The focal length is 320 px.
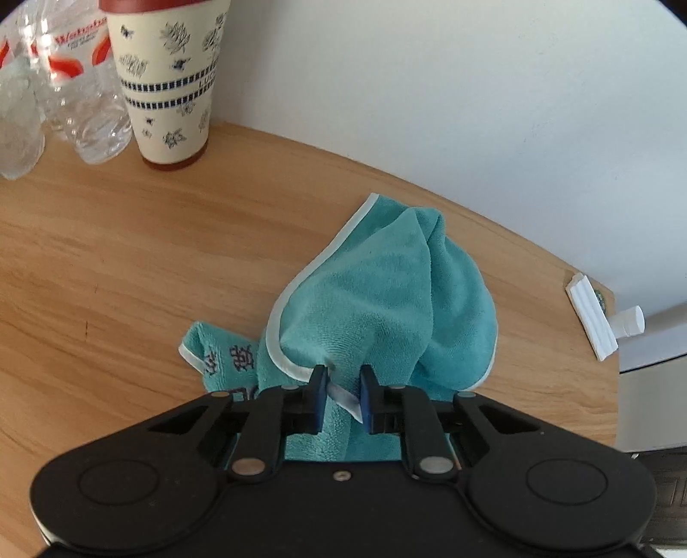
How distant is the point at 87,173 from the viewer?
9.41 inches

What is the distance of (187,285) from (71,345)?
12.3 cm

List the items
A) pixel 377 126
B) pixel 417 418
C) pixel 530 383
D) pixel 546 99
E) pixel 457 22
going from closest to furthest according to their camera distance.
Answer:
pixel 417 418
pixel 457 22
pixel 546 99
pixel 377 126
pixel 530 383

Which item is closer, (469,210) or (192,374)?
(192,374)

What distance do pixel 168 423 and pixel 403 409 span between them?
2.61 inches

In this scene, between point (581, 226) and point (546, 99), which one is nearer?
point (546, 99)

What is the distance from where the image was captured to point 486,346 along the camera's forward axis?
25.4 centimetres

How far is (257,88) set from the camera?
257 mm

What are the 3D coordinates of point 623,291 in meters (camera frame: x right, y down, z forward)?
(0.553, 0.001, 0.468)

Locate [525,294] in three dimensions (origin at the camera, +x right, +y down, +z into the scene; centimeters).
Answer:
(23.9, 0.5, 38.5)

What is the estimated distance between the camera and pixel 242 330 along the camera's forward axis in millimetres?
255

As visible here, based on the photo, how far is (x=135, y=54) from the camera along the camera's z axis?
0.432 feet

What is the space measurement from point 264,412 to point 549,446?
73 millimetres

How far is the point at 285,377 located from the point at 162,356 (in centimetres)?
11.2

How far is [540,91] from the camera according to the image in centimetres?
19.9

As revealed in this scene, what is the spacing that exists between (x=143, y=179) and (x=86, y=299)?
0.423ft

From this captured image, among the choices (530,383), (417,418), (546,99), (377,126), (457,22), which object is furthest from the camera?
(530,383)

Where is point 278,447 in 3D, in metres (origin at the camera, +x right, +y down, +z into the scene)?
(-0.015, 0.035, 0.065)

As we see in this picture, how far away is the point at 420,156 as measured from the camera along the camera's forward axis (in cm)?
31.6

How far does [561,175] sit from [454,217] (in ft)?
0.471

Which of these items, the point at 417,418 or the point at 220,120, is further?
the point at 220,120

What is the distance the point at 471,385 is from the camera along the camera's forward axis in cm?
25.1

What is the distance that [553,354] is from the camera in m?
0.371
